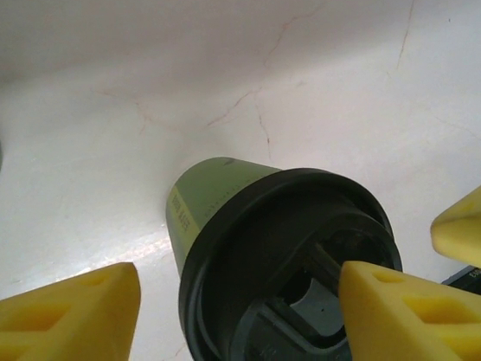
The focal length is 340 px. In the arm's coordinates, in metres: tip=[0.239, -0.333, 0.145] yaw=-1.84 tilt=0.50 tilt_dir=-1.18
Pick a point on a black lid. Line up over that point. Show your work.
Black lid: at (263, 302)
Where the gripper would land: (225, 262)
Gap right in the image: about 0.007 m
Gap up in the image: about -0.008 m
Image right, in the arm's axes = (cos(yaw), sin(yaw)) = (cos(-1.84), sin(-1.84)) = (-0.266, -0.964)
Image up, in the arm's axes = (-sin(yaw), cos(yaw)) = (0.964, -0.266)
Move = gap right * image right + gap up * image up = 0.007 * (-0.266, -0.964) + (-0.008) * (0.964, -0.266) = (-0.010, -0.005) m
Goal = tip + move = (0.239, -0.333) + (-0.010, -0.005) = (0.229, -0.338) m
Length of the move = sqrt((-0.010)^2 + (-0.005)^2) = 0.011 m
Lined up to begin with (within 0.02 m)? 0.011 < 0.02, so yes
